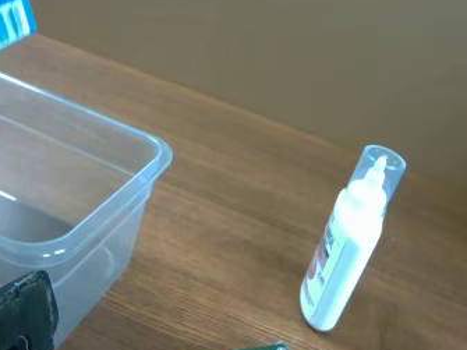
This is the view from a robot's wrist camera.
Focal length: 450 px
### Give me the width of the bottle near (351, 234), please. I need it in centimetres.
3.5 cm

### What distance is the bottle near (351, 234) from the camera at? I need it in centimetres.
29.5 cm

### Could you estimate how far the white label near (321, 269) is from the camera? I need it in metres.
0.323 m

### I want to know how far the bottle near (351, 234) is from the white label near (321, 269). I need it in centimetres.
4.6 cm

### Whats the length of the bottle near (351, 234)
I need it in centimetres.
14.1 cm

